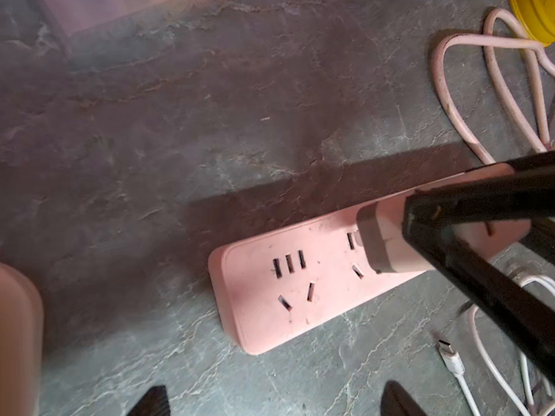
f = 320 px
As viewed from the wrist camera, by how much is the pink power strip above or below the gripper's line?
Up by 0.3 centimeters
For this image, determine the depth of the pink power strip.
14.0 centimeters
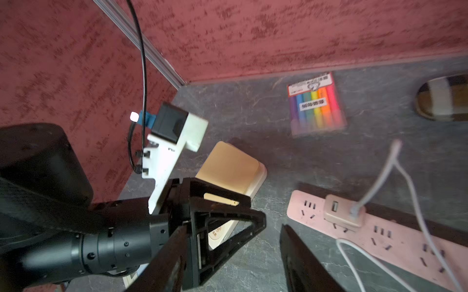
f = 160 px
As viewed from the wrist camera, by how much is the pink power strip above or below the gripper's line?
Down by 10.0 centimeters
For this image, determine the depth of the pink power strip.
19.7 centimeters
